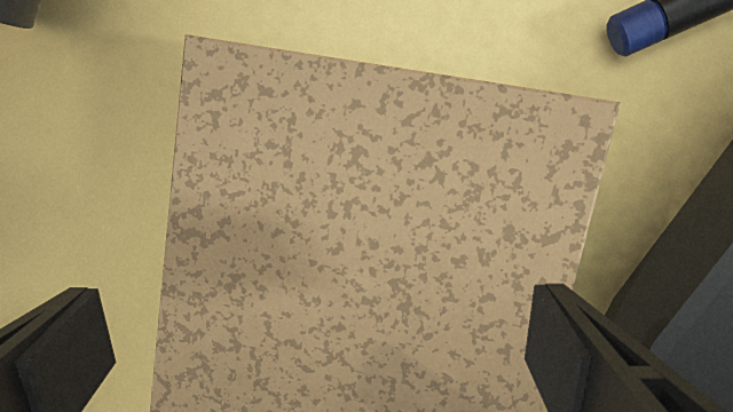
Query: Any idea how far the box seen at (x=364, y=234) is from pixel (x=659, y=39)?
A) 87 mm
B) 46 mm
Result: A
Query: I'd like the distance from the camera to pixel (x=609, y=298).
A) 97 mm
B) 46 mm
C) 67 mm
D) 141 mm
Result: D
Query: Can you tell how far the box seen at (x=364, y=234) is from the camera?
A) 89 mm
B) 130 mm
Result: B
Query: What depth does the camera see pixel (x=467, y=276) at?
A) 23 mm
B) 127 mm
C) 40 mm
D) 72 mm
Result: B
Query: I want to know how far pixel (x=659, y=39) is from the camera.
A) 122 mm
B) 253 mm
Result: A
